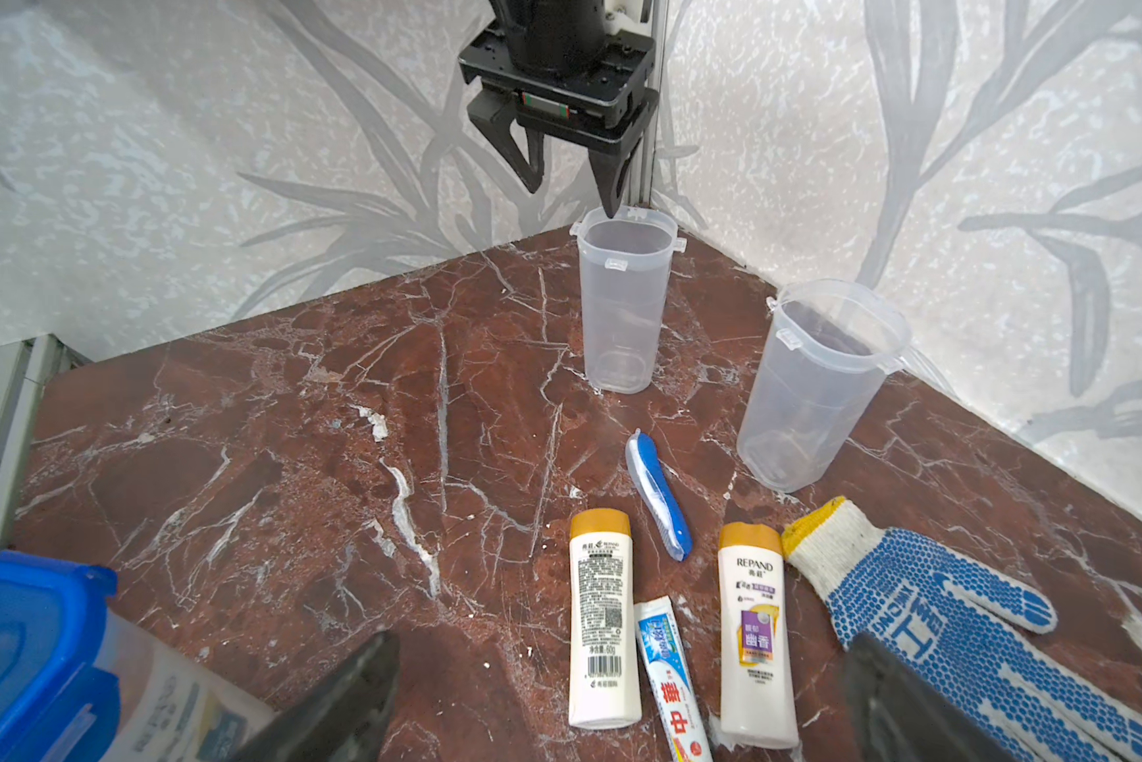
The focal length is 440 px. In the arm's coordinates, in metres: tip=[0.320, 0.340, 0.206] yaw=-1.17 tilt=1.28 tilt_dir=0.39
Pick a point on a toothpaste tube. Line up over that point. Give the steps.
Toothpaste tube: pixel (660, 643)
Where the gripper would land: below the picture
Error right in the picture ≈ 0.031 m
Error up in the picture ≈ 0.067 m
Picture right, in the arm's axes = (cos(yaw), sin(yaw)) = (cos(-1.17), sin(-1.17)) = (0.390, -0.921)
Picture up, in the arm's axes = (-sin(yaw), cos(yaw)) = (0.921, 0.390)
Move = error right * picture right + error up * picture up = 0.031 * (0.390, -0.921) + 0.067 * (0.921, 0.390) = (0.074, -0.002) m
Target = tip + move = (0.320, 0.340) + (0.074, -0.002) = (0.394, 0.338) m
Length of the move = sqrt(0.074^2 + (-0.002)^2) = 0.074 m
Lined up already (within 0.02 m)? 0.074 >= 0.02, so no
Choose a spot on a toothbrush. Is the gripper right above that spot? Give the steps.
Toothbrush: pixel (642, 454)
Where the gripper would land: below the picture
Error right in the picture ≈ 0.023 m
Error up in the picture ≈ 0.198 m
Picture right, in the arm's axes = (cos(yaw), sin(yaw)) = (cos(-1.17), sin(-1.17)) = (0.390, -0.921)
Picture up, in the arm's axes = (-sin(yaw), cos(yaw)) = (0.921, 0.390)
Move = error right * picture right + error up * picture up = 0.023 * (0.390, -0.921) + 0.198 * (0.921, 0.390) = (0.191, 0.056) m
Target = tip + move = (0.320, 0.340) + (0.191, 0.056) = (0.511, 0.396) m
Length of the move = sqrt(0.191^2 + 0.056^2) = 0.199 m
Lined up (within 0.02 m)? 0.199 >= 0.02, so no
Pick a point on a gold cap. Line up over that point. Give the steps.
Gold cap: pixel (739, 533)
Where the gripper would land: below the picture
Error right in the picture ≈ 0.088 m
Error up in the picture ≈ 0.131 m
Picture right, in the arm's axes = (cos(yaw), sin(yaw)) = (cos(-1.17), sin(-1.17)) = (0.390, -0.921)
Picture up, in the arm's axes = (-sin(yaw), cos(yaw)) = (0.921, 0.390)
Move = error right * picture right + error up * picture up = 0.088 * (0.390, -0.921) + 0.131 * (0.921, 0.390) = (0.155, -0.030) m
Target = tip + move = (0.320, 0.340) + (0.155, -0.030) = (0.475, 0.310) m
Length of the move = sqrt(0.155^2 + (-0.030)^2) = 0.158 m
Lined up already (within 0.02 m)? 0.158 >= 0.02, so no
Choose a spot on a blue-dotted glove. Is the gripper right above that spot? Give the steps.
Blue-dotted glove: pixel (897, 588)
Where the gripper would land: below the picture
Error right in the picture ≈ 0.196 m
Error up in the picture ≈ 0.105 m
Picture right, in the arm's axes = (cos(yaw), sin(yaw)) = (cos(-1.17), sin(-1.17)) = (0.390, -0.921)
Picture up, in the arm's axes = (-sin(yaw), cos(yaw)) = (0.921, 0.390)
Move = error right * picture right + error up * picture up = 0.196 * (0.390, -0.921) + 0.105 * (0.921, 0.390) = (0.173, -0.140) m
Target = tip + move = (0.320, 0.340) + (0.173, -0.140) = (0.493, 0.200) m
Length of the move = sqrt(0.173^2 + (-0.140)^2) = 0.223 m
Lined up (within 0.02 m)? 0.223 >= 0.02, so no
